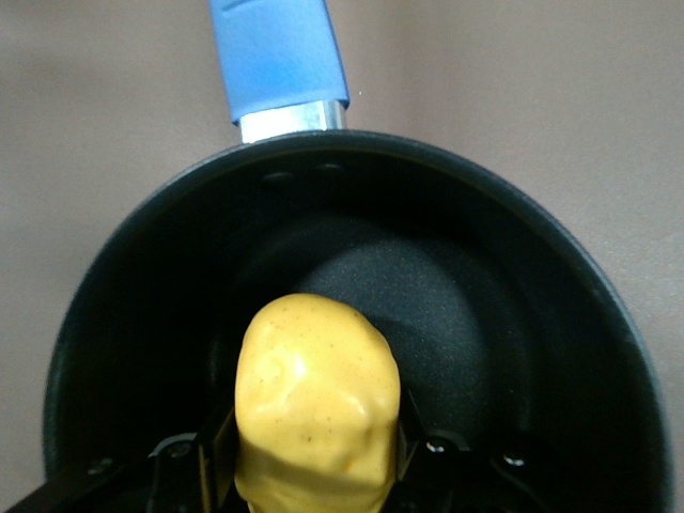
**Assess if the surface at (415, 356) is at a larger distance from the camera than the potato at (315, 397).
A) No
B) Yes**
B

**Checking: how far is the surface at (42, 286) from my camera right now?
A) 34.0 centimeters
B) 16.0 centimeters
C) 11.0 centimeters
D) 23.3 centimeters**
D

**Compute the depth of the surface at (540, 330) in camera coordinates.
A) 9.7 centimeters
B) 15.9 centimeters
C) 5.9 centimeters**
B

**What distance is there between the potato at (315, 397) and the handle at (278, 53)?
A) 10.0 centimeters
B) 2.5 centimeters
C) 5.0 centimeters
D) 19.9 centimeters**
A

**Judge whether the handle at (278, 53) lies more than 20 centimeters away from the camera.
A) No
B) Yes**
A

